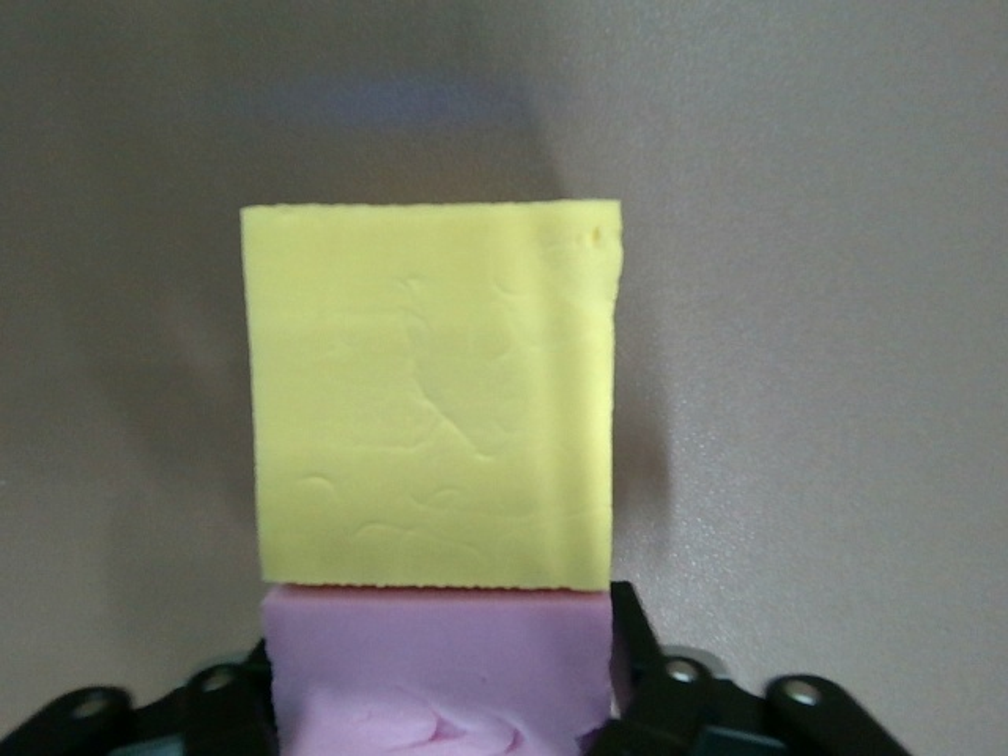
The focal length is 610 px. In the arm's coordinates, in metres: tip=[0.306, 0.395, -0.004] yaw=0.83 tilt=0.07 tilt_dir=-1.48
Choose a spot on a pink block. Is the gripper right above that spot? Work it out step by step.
Pink block: pixel (433, 670)
Spot straight below the gripper: (469, 593)
Gap right in the picture ≈ 0.000 m
Gap up in the picture ≈ 0.018 m, ignoring height (the point only appears below the landing spot because of the viewpoint)
Picture right, in the arm's axes = (cos(yaw), sin(yaw)) = (cos(0.83), sin(0.83)) = (0.675, 0.738)
Picture up, in the arm's axes = (-sin(yaw), cos(yaw)) = (-0.738, 0.675)
Move = gap right × picture right + gap up × picture up = 0.000 × (0.675, 0.738) + 0.018 × (-0.738, 0.675) = (-0.013, 0.012) m
Goal = tip + move = (0.306, 0.395) + (-0.013, 0.012) = (0.293, 0.407) m
Length of the move = √((-0.013)² + 0.012²) = 0.018 m
Lined up (within 0.02 m)? 0.018 < 0.02, so yes
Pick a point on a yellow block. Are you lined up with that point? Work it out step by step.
Yellow block: pixel (430, 394)
Spot straight below the gripper: (469, 593)
Gap right in the picture ≈ 0.001 m
Gap up in the picture ≈ 0.067 m
Picture right, in the arm's axes = (cos(yaw), sin(yaw)) = (cos(0.83), sin(0.83)) = (0.675, 0.738)
Picture up, in the arm's axes = (-sin(yaw), cos(yaw)) = (-0.738, 0.675)
Move = gap right × picture right + gap up × picture up = 0.001 × (0.675, 0.738) + 0.067 × (-0.738, 0.675) = (-0.049, 0.046) m
Goal = tip + move = (0.306, 0.395) + (-0.049, 0.046) = (0.257, 0.441) m
Length of the move = √((-0.049)² + 0.046²) = 0.067 m
Lined up (within 0.02 m)? 0.067 ≥ 0.02, so no
